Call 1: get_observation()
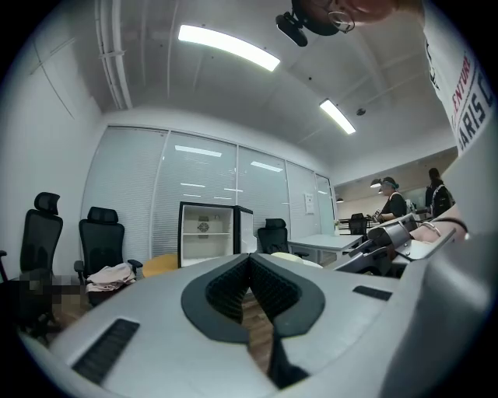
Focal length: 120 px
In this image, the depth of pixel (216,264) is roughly 0.3 ft.
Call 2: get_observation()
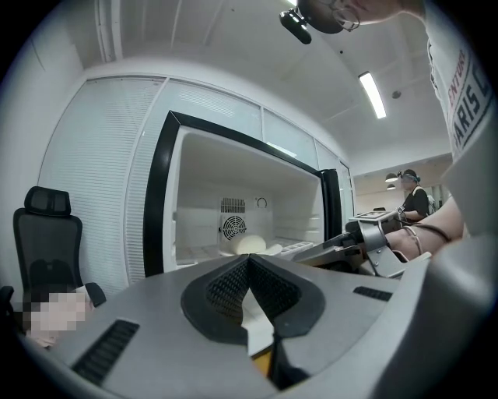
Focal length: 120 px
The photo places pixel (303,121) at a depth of 5.3 ft.
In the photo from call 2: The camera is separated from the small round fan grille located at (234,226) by 1.2 ft.
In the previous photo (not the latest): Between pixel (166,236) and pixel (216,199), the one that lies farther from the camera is pixel (216,199).
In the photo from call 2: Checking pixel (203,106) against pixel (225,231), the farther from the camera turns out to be pixel (203,106).
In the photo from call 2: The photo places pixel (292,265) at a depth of 0.3 ft.
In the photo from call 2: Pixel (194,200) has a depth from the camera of 1.0 ft.
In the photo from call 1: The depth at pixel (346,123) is 5.4 ft.
